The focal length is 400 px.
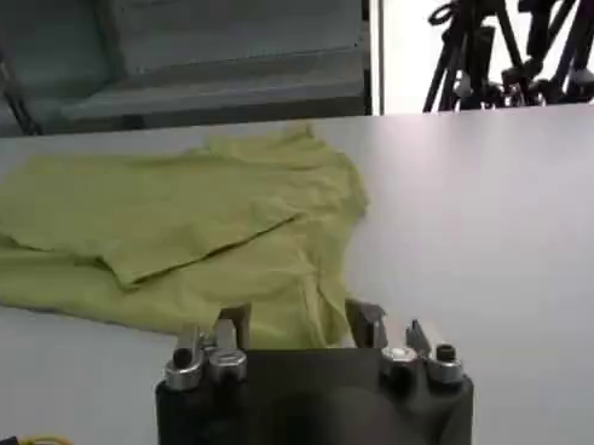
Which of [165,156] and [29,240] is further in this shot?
[165,156]

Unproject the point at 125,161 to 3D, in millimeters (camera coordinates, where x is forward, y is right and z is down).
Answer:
(546, -236, -83)

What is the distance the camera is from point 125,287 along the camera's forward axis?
31.1 cm

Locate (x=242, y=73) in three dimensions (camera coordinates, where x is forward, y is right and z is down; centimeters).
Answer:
(120.4, -16.4, -44.6)

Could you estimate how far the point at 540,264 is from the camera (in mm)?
271

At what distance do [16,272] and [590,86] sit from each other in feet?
4.101

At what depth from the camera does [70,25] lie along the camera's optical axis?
1240 mm

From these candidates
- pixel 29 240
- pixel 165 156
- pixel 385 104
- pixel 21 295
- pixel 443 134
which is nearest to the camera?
pixel 21 295

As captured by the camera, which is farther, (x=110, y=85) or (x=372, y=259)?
(x=110, y=85)

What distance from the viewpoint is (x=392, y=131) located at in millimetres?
509

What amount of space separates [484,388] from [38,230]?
42.6cm

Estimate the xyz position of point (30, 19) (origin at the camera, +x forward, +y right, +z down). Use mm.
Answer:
(1110, -745, -566)

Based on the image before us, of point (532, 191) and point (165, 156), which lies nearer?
point (532, 191)

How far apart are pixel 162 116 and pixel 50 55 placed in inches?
15.51

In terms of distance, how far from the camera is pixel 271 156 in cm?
49.2

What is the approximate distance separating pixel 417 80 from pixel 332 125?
34.89 inches

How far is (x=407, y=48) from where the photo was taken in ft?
4.128

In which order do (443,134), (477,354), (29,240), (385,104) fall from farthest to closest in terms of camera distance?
(385,104), (443,134), (29,240), (477,354)

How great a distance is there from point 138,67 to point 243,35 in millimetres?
424

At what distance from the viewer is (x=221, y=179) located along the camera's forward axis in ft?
1.493

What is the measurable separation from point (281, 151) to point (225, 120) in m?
0.988

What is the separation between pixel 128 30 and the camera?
138.4 centimetres

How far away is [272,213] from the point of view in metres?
0.373
